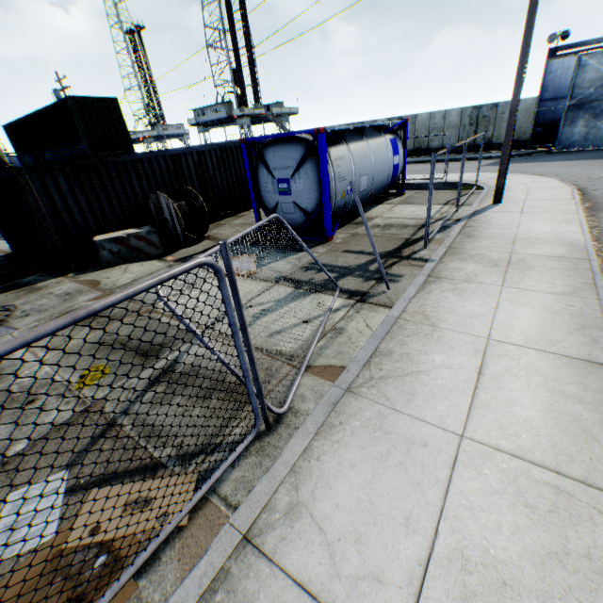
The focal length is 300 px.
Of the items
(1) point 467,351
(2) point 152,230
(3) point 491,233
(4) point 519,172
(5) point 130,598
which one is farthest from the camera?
(4) point 519,172

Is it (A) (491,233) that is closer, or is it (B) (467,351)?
(B) (467,351)

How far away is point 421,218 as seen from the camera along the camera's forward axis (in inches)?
402

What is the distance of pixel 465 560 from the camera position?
2240 mm

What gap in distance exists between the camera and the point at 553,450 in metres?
2.87

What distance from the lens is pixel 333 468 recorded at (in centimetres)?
296

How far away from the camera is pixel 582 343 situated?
13.4 ft

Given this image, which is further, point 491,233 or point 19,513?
point 491,233

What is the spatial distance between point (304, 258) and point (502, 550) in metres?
6.73

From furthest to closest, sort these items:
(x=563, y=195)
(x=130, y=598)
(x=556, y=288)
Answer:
1. (x=563, y=195)
2. (x=556, y=288)
3. (x=130, y=598)

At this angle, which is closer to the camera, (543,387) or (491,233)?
(543,387)

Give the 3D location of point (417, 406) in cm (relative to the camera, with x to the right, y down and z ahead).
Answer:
(135, 122, 349)

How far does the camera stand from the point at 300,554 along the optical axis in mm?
2385

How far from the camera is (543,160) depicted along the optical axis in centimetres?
1905

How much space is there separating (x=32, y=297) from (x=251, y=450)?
321 inches

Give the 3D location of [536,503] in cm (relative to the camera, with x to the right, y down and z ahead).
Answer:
(196, 168, 251)

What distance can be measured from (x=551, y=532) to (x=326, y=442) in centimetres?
191

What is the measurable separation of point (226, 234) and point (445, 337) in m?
8.91

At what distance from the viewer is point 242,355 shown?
9.18 feet

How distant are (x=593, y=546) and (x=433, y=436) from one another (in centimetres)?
126

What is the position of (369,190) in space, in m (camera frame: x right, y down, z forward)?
(2.50, -4.05, 11.02)

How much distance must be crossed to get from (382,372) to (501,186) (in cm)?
995

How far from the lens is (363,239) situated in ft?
29.3
